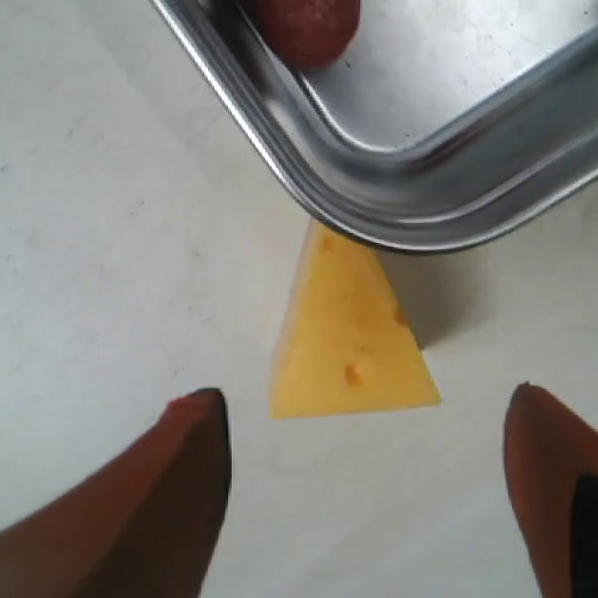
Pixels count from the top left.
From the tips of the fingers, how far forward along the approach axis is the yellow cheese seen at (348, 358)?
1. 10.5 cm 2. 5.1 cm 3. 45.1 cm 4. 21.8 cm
2. 5.1 cm
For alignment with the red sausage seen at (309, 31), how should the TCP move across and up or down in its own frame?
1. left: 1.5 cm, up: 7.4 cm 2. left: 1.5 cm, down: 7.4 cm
1. left: 1.5 cm, up: 7.4 cm
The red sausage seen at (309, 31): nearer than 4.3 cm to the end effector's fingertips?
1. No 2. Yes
1. No
